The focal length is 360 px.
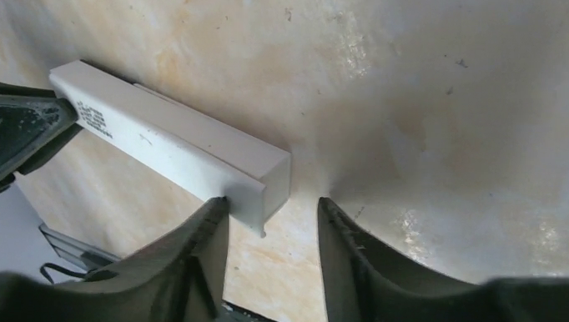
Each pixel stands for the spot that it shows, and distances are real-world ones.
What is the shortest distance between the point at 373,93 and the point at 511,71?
0.038 meters

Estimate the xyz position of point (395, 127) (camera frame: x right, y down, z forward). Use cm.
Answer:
(3.6, -1.1, 11.6)

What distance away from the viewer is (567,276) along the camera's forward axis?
108mm

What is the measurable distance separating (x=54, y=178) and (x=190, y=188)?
1.077 ft

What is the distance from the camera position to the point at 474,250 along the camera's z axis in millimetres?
122

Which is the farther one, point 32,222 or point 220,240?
point 32,222

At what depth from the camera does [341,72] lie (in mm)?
117

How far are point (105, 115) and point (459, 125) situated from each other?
16.1 cm

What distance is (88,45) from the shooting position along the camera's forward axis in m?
0.206

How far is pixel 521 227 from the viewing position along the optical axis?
108 mm

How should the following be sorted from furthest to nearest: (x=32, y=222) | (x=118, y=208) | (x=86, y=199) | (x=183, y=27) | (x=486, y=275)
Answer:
(x=32, y=222)
(x=86, y=199)
(x=118, y=208)
(x=183, y=27)
(x=486, y=275)

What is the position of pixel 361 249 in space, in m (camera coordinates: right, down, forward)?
(0.019, 0.022, 0.091)

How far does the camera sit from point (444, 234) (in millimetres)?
127

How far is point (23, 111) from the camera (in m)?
0.192

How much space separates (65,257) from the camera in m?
0.638

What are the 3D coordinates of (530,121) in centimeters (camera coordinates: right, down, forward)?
(6.3, -1.0, 9.2)

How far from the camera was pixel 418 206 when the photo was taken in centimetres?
12.7

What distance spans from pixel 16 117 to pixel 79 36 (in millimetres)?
57

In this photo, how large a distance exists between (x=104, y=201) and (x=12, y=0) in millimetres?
180

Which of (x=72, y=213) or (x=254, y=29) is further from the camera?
(x=72, y=213)

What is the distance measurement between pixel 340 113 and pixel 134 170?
186 mm

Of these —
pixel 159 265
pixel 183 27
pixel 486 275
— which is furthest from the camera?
pixel 183 27

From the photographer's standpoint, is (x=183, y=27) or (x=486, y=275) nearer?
(x=486, y=275)
